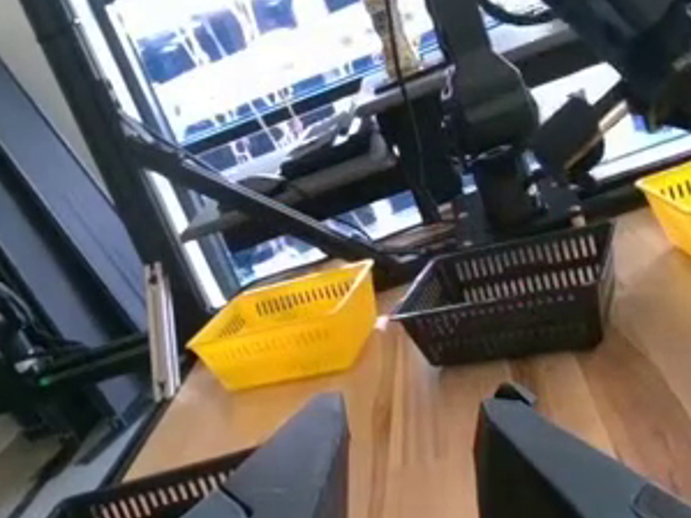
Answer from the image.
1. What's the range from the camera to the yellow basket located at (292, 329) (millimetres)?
621 millimetres, roughly.
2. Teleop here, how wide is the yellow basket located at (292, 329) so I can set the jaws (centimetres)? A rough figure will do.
About 16 centimetres.
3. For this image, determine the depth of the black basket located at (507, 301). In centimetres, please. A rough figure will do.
Looks like 52 centimetres.
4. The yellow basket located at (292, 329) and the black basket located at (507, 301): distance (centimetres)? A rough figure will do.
~19 centimetres
